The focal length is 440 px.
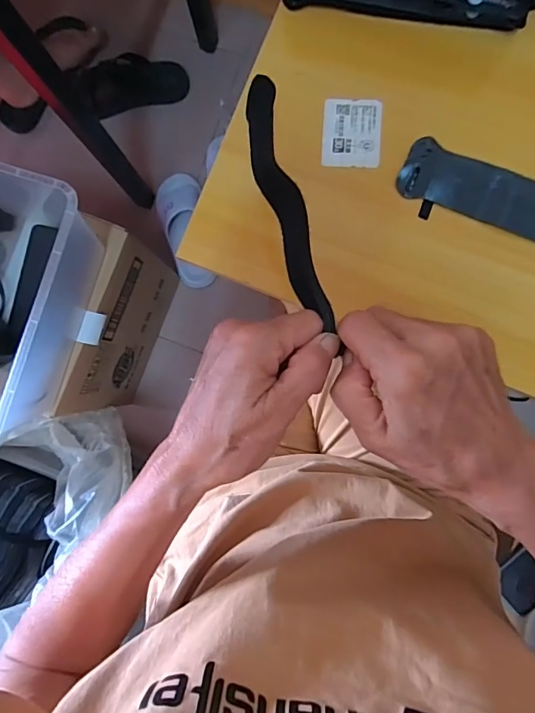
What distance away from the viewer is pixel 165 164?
91.9cm

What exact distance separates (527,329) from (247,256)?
23.9 centimetres

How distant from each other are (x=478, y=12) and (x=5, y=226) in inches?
23.77

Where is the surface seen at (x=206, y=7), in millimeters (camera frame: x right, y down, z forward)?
(-113, -651, 816)

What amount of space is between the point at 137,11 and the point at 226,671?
1.158 meters

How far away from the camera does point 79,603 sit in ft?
0.837

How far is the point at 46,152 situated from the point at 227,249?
34.23 inches

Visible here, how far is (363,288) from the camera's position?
371mm

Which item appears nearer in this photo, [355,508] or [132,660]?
[132,660]

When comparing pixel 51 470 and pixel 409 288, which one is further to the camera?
pixel 51 470

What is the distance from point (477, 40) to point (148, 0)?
834 mm

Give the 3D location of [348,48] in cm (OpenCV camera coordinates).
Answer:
(7.1, -26.8, 38.2)

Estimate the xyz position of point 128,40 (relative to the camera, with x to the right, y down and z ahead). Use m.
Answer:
(-0.302, -0.686, 0.951)

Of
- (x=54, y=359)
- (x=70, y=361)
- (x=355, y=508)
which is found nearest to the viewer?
(x=355, y=508)

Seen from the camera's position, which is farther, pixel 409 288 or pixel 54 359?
pixel 54 359

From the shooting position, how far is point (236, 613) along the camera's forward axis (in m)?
0.225

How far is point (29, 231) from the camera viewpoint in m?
0.598

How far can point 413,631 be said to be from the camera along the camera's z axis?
9.20 inches

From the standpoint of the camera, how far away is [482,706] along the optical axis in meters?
0.195

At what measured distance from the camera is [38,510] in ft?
2.050

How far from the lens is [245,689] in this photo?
19.3cm

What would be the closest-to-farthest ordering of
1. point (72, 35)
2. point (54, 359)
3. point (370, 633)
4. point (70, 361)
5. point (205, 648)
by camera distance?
point (205, 648)
point (370, 633)
point (54, 359)
point (70, 361)
point (72, 35)

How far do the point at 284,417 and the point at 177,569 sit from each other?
23.1 cm
